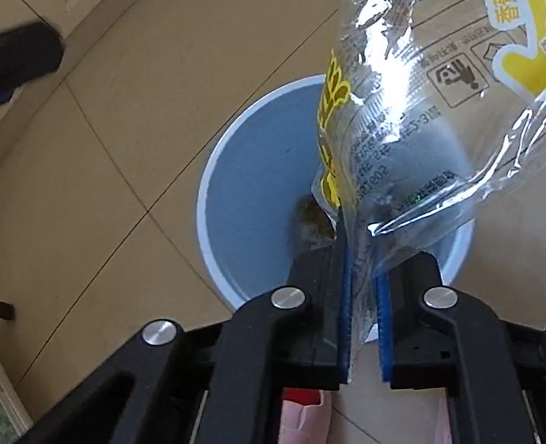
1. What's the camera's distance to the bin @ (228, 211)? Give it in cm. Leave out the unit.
41.8
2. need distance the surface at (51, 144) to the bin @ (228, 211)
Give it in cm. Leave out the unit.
68.2
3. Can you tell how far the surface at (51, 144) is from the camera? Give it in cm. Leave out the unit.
87.4
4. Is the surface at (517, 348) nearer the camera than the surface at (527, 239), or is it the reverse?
surface at (517, 348)
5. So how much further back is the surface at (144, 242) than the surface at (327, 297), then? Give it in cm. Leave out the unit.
63.6
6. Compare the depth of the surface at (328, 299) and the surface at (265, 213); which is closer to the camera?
surface at (328, 299)
